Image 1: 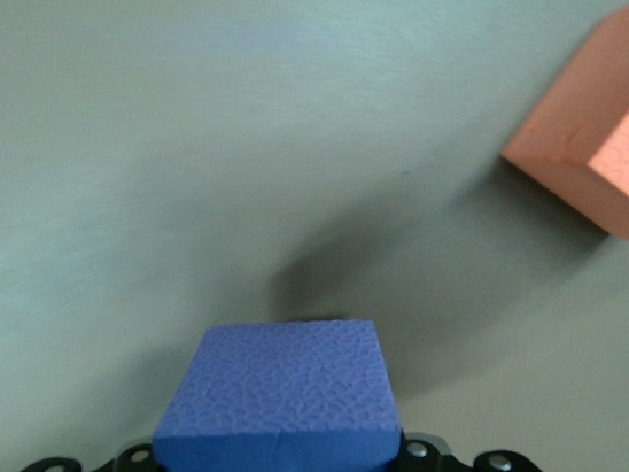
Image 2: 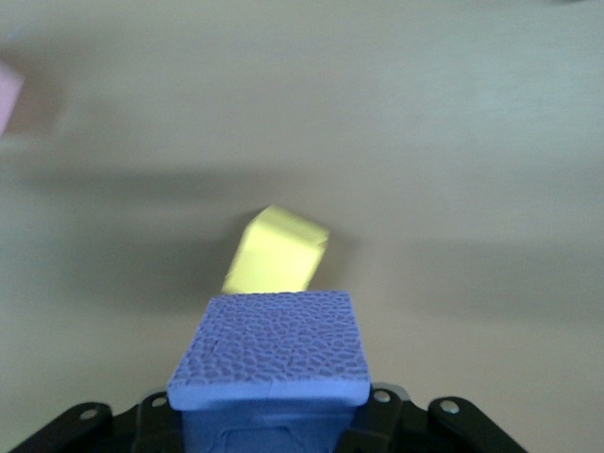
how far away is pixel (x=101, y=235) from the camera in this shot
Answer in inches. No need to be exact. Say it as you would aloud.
Fourteen inches
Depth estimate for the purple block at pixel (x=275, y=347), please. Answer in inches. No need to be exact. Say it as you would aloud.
Five inches
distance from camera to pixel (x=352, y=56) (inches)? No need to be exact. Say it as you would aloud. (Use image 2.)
Twelve inches
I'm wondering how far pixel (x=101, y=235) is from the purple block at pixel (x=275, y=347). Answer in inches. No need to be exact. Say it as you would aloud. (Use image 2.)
Twelve inches
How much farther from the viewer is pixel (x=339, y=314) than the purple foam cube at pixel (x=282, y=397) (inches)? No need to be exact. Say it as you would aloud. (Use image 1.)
Three inches
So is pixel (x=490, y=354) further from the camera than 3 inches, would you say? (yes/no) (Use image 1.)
Yes
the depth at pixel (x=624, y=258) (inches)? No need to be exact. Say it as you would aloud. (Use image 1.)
Seven inches
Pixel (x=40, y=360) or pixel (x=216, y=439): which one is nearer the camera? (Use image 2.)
Pixel (x=216, y=439)
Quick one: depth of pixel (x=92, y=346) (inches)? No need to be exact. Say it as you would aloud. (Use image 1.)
Eight inches
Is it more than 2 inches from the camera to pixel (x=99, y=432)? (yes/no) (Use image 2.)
Yes
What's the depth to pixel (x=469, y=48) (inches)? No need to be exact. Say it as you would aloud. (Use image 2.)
Eleven inches
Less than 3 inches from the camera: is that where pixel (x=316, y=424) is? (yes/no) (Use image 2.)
No
